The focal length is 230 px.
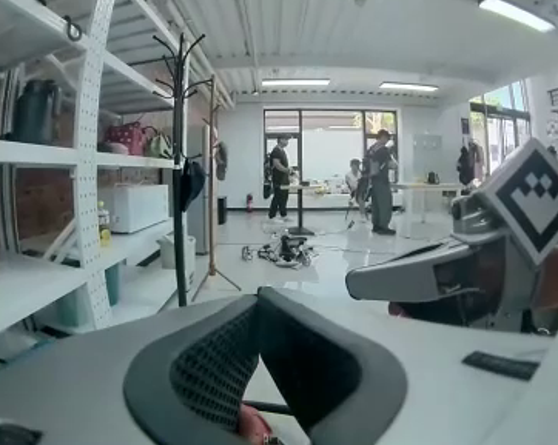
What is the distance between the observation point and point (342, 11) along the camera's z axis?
2065 mm

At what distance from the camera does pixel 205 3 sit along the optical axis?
179.3 centimetres

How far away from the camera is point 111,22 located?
822 mm

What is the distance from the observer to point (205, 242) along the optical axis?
2.56 meters

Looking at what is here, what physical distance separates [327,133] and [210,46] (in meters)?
2.99

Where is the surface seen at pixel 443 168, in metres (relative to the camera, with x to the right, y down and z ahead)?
(4.170, -1.218, 5.184)

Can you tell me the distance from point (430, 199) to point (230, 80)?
18.382 feet

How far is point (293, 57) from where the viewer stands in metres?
3.15

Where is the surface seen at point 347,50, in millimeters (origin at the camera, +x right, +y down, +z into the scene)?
(1156, -2671, 3002)

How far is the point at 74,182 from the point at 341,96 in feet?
17.34

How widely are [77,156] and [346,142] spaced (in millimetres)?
5019

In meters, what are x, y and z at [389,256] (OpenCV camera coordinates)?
(1.268, 0.413, 2.614)

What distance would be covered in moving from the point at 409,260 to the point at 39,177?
163.8 centimetres

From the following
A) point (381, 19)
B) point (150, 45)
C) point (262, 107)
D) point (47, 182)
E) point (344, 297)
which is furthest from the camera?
point (262, 107)

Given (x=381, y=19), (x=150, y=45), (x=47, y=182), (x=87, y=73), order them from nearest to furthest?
1. (x=87, y=73)
2. (x=47, y=182)
3. (x=150, y=45)
4. (x=381, y=19)

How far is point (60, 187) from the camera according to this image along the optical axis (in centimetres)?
108.0

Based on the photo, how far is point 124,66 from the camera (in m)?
0.75

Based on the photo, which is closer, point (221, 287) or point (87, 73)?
point (87, 73)

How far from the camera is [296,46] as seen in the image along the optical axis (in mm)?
2909

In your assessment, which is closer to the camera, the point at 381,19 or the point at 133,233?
the point at 133,233

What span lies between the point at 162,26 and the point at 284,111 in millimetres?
3880

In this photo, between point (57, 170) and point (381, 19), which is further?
point (381, 19)

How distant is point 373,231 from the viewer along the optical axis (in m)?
3.71
